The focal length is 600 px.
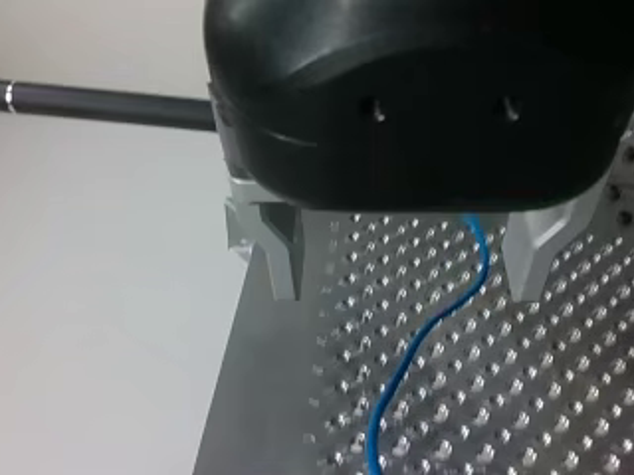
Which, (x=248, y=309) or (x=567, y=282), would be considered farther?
(x=567, y=282)

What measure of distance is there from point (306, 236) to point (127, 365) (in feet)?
0.444

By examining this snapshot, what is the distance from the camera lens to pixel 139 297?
1.167 ft

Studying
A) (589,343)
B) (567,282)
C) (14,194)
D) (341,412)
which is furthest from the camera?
(14,194)

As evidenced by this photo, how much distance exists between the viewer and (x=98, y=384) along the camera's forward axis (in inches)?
12.16

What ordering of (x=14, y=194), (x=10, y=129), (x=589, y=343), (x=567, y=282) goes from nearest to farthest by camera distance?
(x=589, y=343) → (x=567, y=282) → (x=14, y=194) → (x=10, y=129)

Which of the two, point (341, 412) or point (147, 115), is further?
point (147, 115)

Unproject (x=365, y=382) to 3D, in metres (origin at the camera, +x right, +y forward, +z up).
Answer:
(0.025, 0.307, -0.075)

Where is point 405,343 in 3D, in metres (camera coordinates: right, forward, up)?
(0.049, 0.328, -0.059)

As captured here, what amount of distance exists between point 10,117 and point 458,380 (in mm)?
417

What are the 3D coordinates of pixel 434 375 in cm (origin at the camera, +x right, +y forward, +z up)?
(6.2, 31.2, -7.3)

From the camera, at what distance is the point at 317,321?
338mm

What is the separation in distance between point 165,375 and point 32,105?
0.369 meters

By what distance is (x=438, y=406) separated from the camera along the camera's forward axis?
0.973 ft

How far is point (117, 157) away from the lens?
1.541 ft

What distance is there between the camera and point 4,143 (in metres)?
0.480

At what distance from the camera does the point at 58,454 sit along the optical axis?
27.9 centimetres

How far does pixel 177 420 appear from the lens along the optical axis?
0.962ft

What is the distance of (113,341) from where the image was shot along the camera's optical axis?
0.331 m

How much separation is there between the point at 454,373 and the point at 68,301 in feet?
0.718

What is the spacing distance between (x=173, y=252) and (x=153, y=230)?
1.01 inches

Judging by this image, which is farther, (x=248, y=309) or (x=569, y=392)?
(x=248, y=309)

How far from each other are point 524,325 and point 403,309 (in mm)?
70
